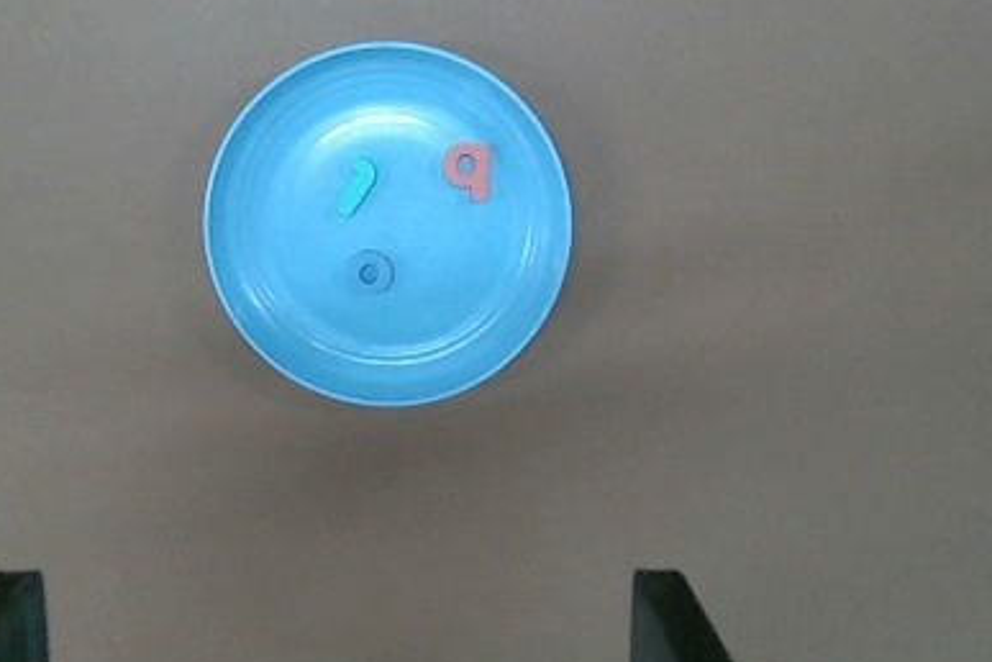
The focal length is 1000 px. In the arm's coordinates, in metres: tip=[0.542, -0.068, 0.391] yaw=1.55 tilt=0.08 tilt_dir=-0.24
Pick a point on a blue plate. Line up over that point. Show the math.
Blue plate: at (388, 211)
Where the gripper would land: (398, 213)
Offset right in the image ≈ -0.006 m
Offset up in the image ≈ 0.001 m
Image right, in the arm's axes = (cos(yaw), sin(yaw)) = (cos(1.55), sin(1.55)) = (0.021, 1.000)
Image up, in the arm's axes = (-sin(yaw), cos(yaw)) = (-1.000, 0.021)
Move = offset right · image right + offset up · image up = -0.006 · (0.021, 1.000) + 0.001 · (-1.000, 0.021) = (-0.001, -0.006) m
Goal = tip + move = (0.542, -0.068) + (-0.001, -0.006) = (0.541, -0.074) m
Distance to move = √((-0.001)² + (-0.006)²) = 0.006 m
Already lined up (within 0.02 m)? 0.006 < 0.02, so yes
